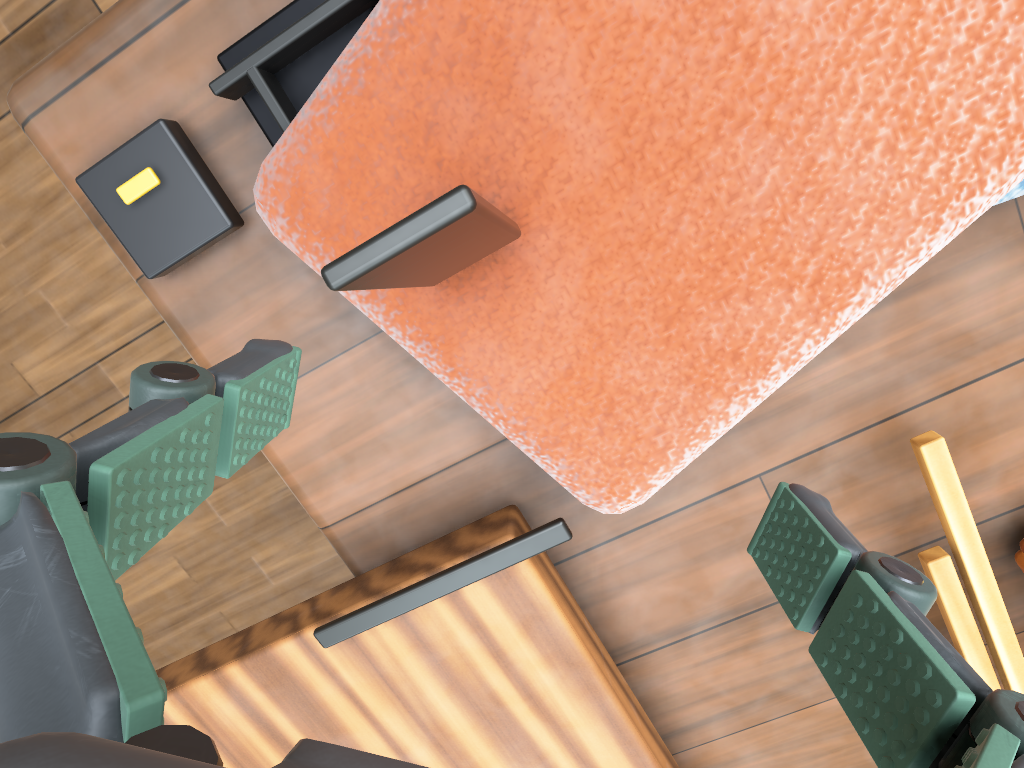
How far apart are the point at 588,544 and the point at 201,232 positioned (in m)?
0.373

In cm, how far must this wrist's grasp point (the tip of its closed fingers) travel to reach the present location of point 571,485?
24.4

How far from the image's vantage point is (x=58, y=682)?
64 millimetres

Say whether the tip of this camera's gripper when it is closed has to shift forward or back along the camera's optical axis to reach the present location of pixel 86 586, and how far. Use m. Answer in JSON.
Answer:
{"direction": "back", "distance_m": 0.098}

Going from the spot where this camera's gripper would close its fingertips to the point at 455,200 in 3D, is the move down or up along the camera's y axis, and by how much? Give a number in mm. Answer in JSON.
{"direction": "up", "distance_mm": 81}

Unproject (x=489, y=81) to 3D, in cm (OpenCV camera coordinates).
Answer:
(-1.2, -16.3, 31.8)

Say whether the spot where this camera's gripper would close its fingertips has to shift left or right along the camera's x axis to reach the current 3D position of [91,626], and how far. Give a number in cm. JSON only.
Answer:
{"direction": "left", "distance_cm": 5.3}

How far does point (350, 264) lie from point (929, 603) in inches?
7.46

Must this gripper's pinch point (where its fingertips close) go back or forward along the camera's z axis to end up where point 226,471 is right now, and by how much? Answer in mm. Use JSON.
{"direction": "back", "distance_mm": 32}

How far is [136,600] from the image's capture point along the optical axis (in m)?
1.444

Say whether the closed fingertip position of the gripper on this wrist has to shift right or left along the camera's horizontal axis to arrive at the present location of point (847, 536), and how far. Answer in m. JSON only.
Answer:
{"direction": "right", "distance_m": 0.075}

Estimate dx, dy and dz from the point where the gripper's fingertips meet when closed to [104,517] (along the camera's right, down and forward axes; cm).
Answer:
(-7.2, 0.2, -7.4)

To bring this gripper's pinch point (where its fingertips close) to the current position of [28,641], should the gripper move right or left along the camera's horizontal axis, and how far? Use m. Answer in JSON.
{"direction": "left", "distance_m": 0.063}

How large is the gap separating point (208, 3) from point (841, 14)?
1.218 feet

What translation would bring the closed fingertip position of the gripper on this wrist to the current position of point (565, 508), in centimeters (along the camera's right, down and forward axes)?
(3.7, 8.2, 31.1)

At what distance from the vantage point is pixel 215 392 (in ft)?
0.433

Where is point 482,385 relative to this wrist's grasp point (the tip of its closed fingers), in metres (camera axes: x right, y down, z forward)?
(-0.025, -0.019, 0.208)

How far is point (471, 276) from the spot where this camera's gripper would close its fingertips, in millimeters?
204

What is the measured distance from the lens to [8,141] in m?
1.108

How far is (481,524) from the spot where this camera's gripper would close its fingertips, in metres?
0.318
